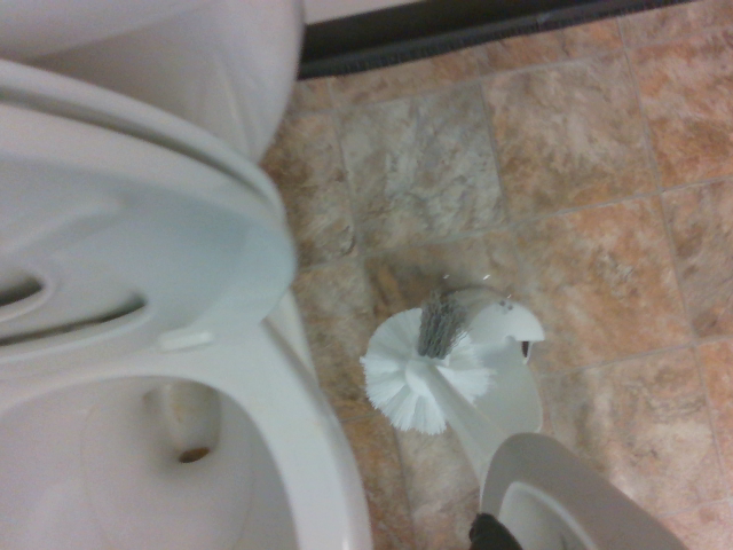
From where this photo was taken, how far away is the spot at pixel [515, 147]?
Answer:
91.6 centimeters
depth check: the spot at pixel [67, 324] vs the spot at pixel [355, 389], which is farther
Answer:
The spot at pixel [355, 389]
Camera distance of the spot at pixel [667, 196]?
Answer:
91.2 centimeters
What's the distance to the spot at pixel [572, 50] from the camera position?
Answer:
92.5 centimeters
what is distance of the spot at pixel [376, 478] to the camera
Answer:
87.7 centimeters
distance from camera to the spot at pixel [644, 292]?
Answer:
90.0 centimeters
